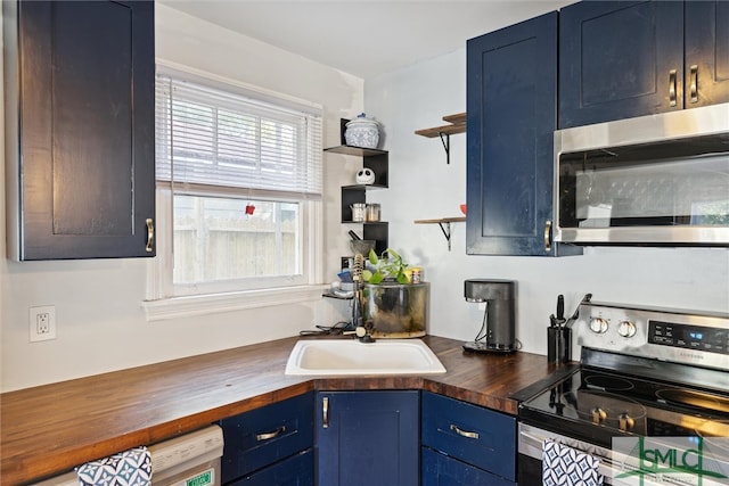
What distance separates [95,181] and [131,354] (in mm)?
726

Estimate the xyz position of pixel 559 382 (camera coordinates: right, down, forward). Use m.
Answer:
(0.68, 0.49, 1.59)

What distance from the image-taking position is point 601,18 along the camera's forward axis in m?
1.55

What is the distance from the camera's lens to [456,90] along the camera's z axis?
89.7 inches

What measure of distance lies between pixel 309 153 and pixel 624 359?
5.59 ft

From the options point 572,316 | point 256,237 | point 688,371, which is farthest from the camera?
point 256,237

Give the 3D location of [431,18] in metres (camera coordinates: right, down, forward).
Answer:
(0.28, -0.96, 1.94)

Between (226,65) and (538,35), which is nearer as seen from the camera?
(538,35)

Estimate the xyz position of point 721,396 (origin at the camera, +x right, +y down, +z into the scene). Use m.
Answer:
(1.13, 0.49, 1.44)

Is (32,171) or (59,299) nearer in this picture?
(32,171)

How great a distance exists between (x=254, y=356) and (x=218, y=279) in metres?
0.41

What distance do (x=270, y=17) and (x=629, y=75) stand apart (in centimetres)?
140

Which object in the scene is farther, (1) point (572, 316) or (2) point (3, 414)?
(1) point (572, 316)

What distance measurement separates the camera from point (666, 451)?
1.14m

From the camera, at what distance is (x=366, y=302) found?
7.50 ft

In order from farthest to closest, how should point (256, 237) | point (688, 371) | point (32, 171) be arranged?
point (256, 237), point (688, 371), point (32, 171)

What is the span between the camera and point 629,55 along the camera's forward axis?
58.6 inches

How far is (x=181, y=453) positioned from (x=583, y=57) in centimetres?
179

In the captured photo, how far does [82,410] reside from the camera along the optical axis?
1.33m

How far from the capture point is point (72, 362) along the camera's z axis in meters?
1.62

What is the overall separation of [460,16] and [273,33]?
84 centimetres

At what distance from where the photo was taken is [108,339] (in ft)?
5.59

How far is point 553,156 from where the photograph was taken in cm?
166
